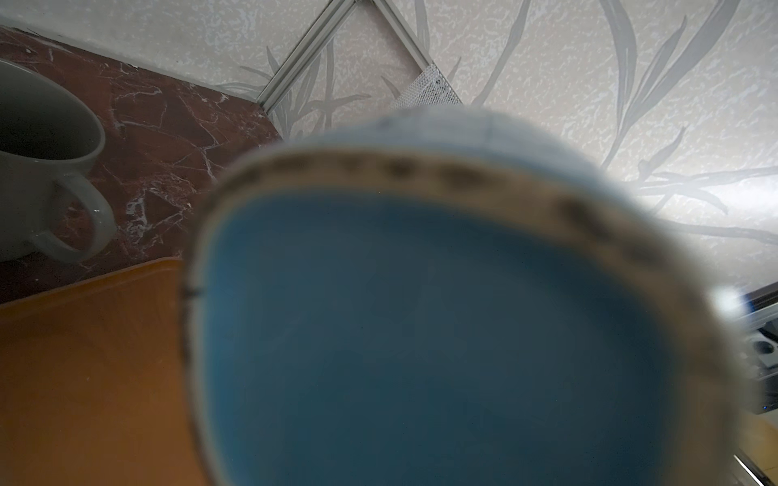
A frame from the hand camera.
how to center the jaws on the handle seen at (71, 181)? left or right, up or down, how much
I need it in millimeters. 209 millimetres to the left and 40 millimetres up
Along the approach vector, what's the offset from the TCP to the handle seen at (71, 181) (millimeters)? About 121 millimetres
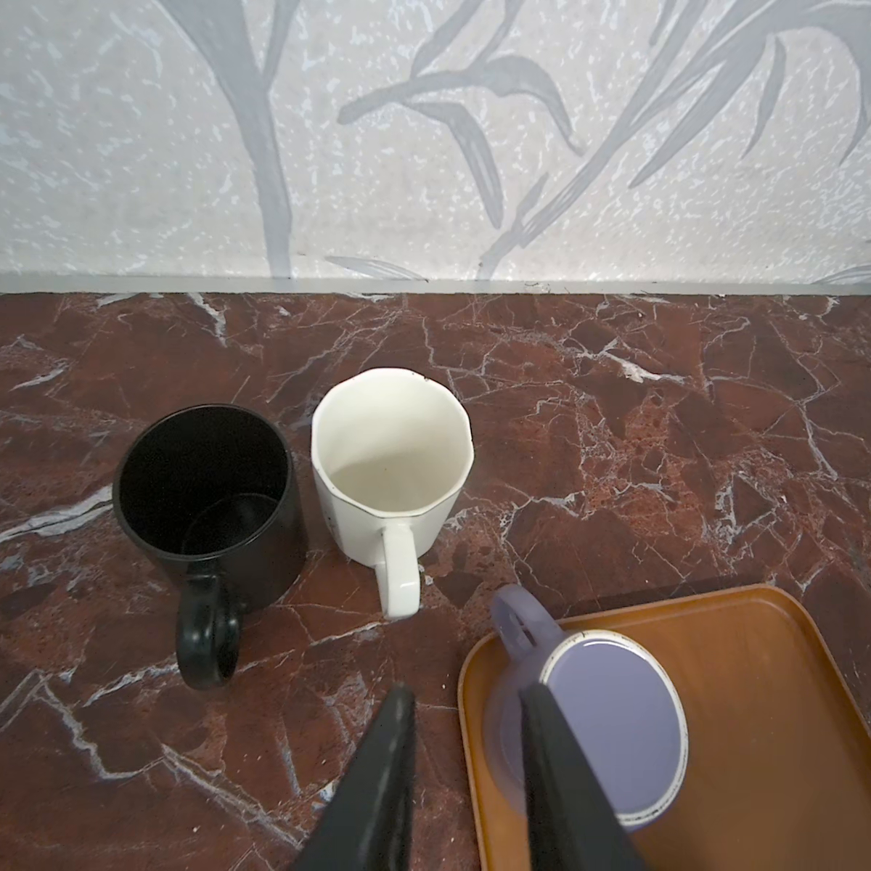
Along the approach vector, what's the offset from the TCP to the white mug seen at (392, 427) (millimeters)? About 215 millimetres
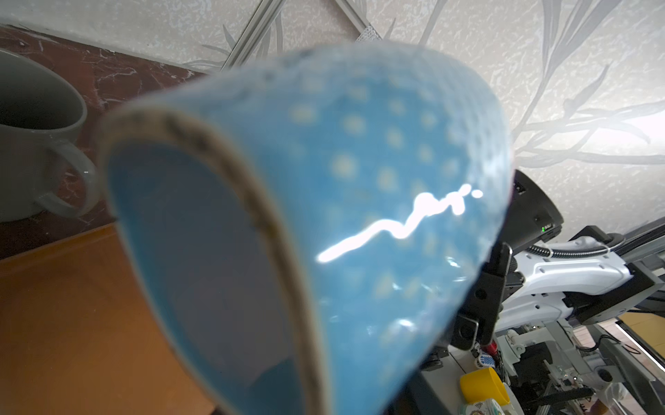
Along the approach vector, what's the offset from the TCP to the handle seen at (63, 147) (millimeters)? About 126 millimetres
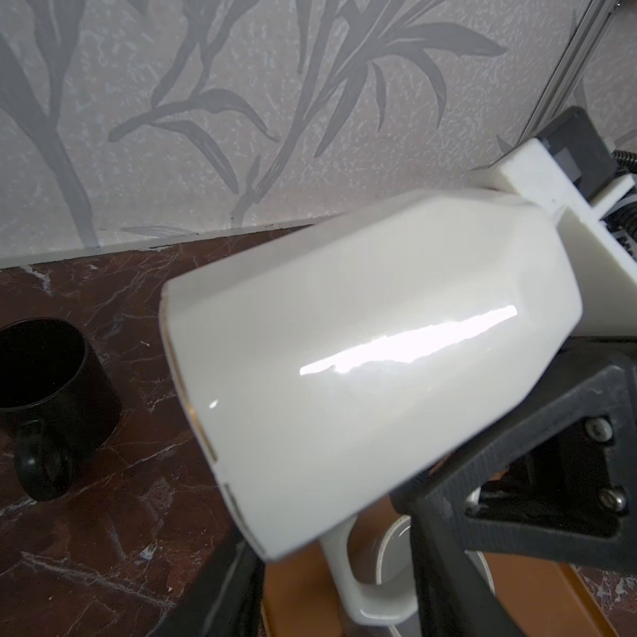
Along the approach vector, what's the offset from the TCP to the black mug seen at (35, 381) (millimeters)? About 213 millimetres
